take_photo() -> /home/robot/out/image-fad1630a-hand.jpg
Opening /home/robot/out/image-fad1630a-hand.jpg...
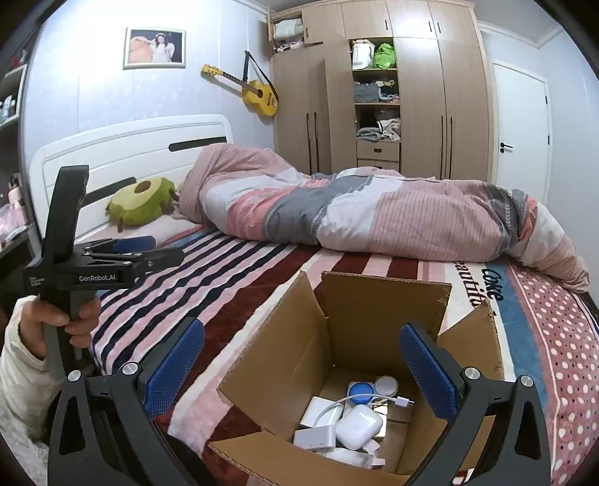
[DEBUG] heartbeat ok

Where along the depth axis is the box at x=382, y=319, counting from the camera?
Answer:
22.8 cm
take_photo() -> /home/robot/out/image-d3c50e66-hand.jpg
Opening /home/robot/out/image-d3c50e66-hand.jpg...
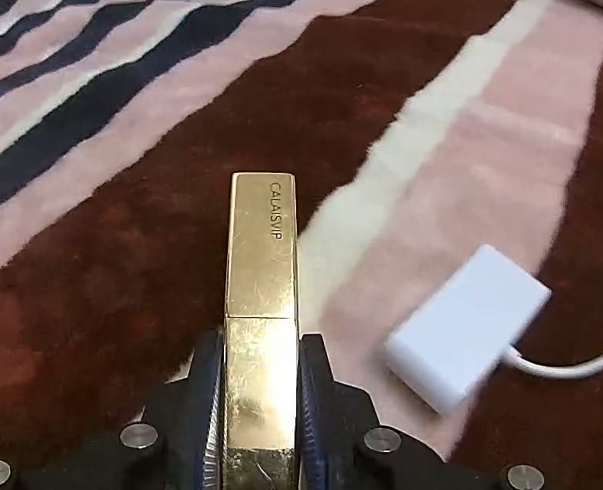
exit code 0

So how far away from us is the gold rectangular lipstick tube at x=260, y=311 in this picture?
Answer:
11.8 cm
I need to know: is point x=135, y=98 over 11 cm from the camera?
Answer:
yes
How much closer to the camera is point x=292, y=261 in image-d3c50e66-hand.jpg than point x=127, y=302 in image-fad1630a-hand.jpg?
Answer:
34.9 cm
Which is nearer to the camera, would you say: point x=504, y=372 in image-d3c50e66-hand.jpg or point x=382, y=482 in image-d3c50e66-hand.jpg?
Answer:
point x=382, y=482 in image-d3c50e66-hand.jpg
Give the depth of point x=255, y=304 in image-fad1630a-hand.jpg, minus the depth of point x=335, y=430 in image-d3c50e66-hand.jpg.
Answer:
37.5 cm
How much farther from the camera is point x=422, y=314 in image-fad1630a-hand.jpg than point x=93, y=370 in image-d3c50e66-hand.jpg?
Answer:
7.3 cm
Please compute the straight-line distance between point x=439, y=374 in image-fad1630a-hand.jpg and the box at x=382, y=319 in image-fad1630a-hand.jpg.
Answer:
17.3 cm
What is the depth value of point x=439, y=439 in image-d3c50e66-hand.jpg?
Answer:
12.0 cm
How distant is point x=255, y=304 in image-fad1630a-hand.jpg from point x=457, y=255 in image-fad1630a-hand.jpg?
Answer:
53.5 cm
